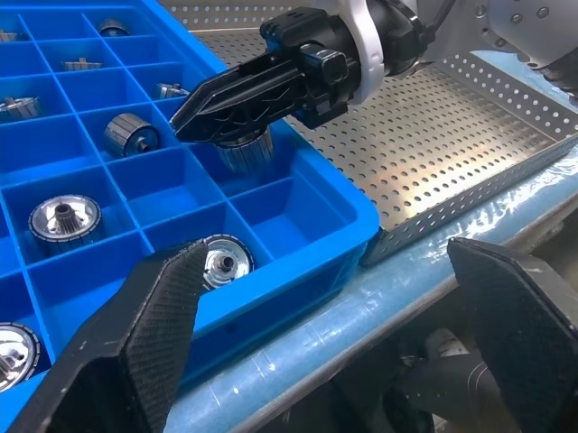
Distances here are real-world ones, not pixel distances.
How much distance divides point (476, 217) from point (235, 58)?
353 mm

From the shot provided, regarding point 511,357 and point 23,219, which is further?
point 23,219

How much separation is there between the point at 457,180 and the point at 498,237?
7.9 cm

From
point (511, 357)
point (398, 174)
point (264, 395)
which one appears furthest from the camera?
point (398, 174)

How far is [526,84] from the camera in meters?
0.50

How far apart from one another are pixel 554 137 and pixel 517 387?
0.54 m

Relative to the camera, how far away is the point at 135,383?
62 millimetres

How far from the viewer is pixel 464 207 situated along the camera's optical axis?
0.32 meters

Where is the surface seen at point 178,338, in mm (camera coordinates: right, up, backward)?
(-24, -27, -80)

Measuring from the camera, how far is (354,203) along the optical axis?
215mm

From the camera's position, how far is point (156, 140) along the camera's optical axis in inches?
10.30

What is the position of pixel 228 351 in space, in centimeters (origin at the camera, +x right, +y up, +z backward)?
(-3.1, -7.1, -19.0)

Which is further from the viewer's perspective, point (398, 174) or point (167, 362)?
point (398, 174)

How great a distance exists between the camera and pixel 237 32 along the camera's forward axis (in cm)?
52.1

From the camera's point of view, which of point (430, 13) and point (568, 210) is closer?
point (430, 13)

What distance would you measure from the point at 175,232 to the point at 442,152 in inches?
12.89

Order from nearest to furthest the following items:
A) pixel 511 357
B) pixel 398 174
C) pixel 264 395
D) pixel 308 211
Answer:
pixel 511 357 < pixel 264 395 < pixel 308 211 < pixel 398 174

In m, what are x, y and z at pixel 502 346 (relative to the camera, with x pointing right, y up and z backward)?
(0.047, -0.028, -0.076)

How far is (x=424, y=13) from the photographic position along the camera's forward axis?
21.4cm

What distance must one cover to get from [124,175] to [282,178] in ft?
0.34

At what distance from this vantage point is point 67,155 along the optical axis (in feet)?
0.83

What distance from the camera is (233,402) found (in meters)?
0.18
